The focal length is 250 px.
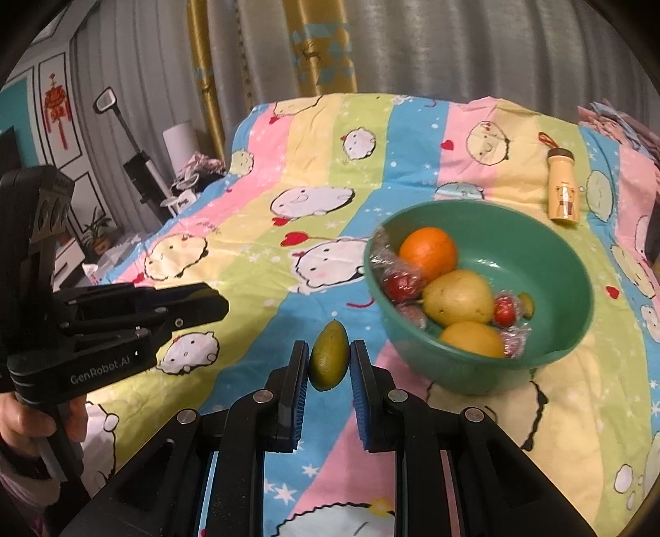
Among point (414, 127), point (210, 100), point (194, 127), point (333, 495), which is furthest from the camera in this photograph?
point (194, 127)

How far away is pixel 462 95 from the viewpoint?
0.617m

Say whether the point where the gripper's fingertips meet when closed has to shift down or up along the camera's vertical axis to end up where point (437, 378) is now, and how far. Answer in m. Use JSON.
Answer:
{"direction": "down", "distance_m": 0.033}

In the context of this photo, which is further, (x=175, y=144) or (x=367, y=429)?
(x=175, y=144)

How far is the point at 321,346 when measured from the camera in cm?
11.5

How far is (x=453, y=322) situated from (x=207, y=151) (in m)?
1.372

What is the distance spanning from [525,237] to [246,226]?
1.392ft

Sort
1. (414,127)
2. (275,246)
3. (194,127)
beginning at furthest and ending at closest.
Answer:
(194,127) > (414,127) > (275,246)

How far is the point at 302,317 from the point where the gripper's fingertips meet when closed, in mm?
130

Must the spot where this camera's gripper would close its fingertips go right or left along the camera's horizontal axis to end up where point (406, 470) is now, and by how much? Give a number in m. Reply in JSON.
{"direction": "right", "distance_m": 0.018}

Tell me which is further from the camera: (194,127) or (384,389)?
(194,127)

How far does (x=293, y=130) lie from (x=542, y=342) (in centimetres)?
63.6

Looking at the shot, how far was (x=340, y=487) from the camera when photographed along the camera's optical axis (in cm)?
12.8

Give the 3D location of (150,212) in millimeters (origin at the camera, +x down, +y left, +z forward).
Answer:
(-497, 1270, 1453)

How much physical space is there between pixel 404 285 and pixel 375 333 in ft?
0.170

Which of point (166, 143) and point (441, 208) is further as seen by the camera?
point (166, 143)

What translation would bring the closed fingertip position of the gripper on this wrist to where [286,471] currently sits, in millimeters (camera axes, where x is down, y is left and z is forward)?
(97, 30, 12)

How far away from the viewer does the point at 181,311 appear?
131 mm

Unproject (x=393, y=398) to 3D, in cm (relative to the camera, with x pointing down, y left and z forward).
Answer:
(3.9, -2.2, 7.7)

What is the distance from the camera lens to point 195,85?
2.854ft

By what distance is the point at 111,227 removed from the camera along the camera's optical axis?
167.1cm

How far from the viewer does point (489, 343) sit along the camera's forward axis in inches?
5.70

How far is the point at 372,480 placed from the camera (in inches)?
5.07

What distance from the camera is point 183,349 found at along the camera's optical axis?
0.243 m

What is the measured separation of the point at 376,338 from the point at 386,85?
899 mm

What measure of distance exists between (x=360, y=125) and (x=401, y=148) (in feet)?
0.350

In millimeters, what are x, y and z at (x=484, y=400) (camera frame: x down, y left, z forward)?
(91, -121, 154)
